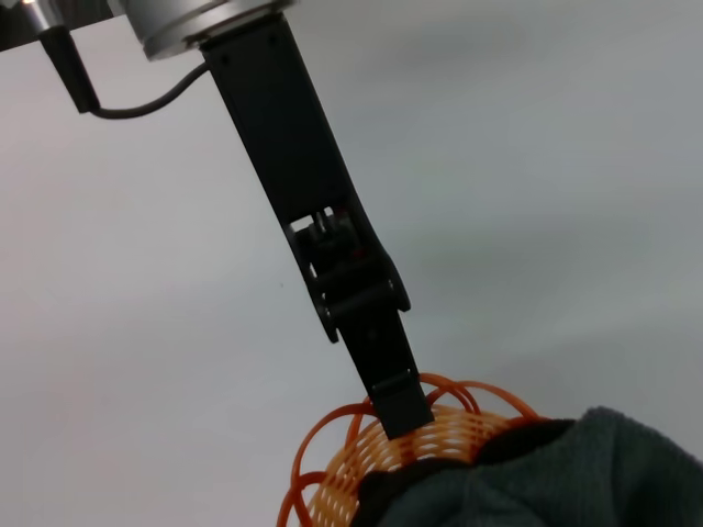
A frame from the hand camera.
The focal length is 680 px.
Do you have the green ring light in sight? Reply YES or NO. NO
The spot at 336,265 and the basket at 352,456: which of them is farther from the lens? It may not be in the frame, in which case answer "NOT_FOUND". The basket at 352,456, it's more distant.
